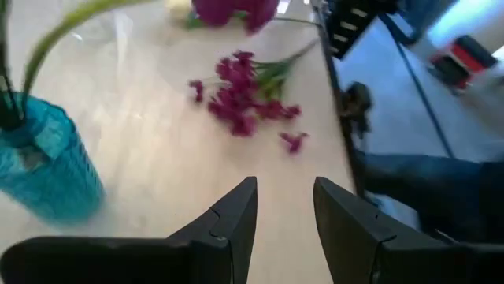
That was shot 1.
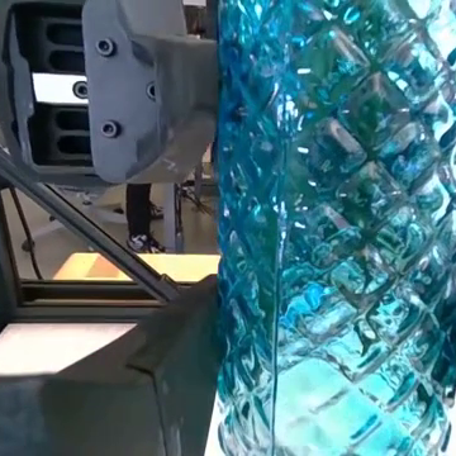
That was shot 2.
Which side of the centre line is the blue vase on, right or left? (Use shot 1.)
left
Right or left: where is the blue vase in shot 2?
right
